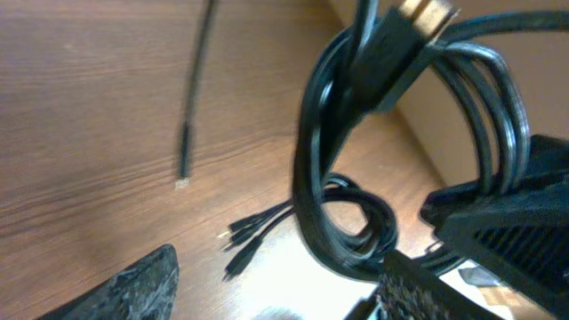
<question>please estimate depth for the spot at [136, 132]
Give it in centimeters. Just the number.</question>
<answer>39.3</answer>
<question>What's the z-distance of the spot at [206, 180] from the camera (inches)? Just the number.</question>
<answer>16.6</answer>
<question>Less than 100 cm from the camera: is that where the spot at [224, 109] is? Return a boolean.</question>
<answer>True</answer>
